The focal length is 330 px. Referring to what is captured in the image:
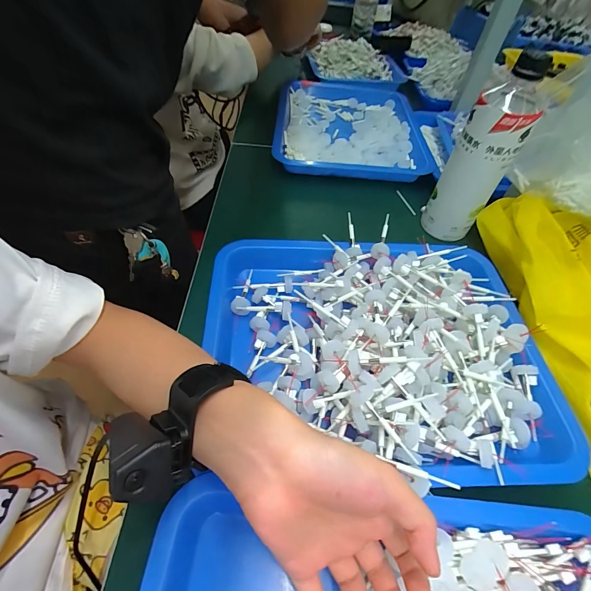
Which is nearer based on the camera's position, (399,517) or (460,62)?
(399,517)

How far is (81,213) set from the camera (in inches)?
12.95

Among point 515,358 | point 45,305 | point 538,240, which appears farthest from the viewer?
point 538,240

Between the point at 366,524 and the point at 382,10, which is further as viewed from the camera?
the point at 382,10

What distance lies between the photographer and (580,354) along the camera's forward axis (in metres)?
0.32

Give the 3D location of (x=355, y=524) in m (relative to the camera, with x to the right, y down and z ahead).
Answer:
(0.036, 0.136, 0.197)

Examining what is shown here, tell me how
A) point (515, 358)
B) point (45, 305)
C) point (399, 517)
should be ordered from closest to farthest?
point (399, 517), point (45, 305), point (515, 358)

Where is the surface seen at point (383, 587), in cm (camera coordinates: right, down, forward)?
(5.4, 17.8, 20.2)

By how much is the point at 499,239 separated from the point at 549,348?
0.15 m

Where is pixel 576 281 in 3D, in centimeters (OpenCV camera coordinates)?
(28.1, -1.4, 33.1)

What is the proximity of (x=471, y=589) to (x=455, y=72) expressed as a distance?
2.979 feet

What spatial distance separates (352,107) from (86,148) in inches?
23.73

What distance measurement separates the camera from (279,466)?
0.17m

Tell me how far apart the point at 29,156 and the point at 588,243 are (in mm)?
551

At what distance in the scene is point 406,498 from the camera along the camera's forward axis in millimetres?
178

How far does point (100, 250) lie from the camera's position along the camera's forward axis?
0.38 metres

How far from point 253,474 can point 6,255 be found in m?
0.23

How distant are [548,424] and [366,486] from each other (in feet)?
0.76

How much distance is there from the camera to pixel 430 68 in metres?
0.77

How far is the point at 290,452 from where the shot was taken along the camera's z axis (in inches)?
6.90

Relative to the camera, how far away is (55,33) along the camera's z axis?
23.3cm

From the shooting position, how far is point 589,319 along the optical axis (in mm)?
318

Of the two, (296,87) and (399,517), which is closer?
(399,517)
